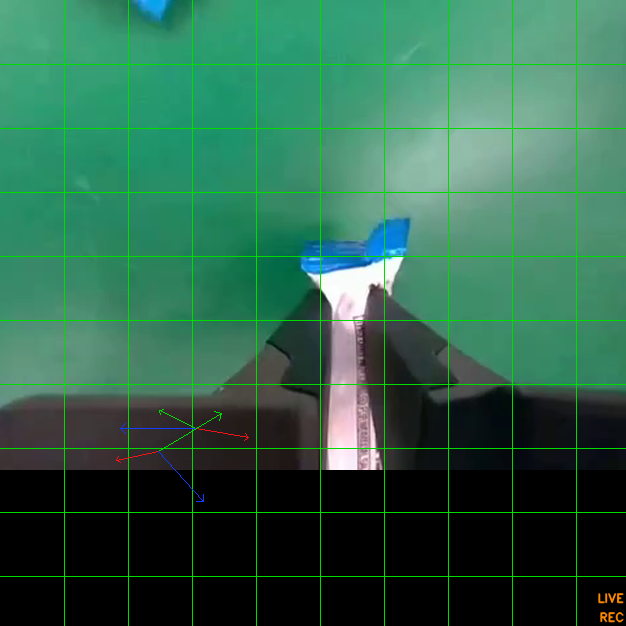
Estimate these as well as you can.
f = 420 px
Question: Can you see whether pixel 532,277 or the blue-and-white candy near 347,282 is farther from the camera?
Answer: pixel 532,277

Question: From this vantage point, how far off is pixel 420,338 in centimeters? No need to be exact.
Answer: 8

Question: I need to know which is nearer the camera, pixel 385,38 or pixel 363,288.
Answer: pixel 363,288

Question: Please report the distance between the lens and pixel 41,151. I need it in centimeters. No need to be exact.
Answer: 12

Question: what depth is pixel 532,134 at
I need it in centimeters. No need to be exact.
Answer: 14

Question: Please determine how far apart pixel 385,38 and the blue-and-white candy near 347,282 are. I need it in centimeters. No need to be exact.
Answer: 8

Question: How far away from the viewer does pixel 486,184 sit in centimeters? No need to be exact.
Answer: 14

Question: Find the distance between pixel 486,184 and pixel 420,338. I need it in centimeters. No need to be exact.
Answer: 9

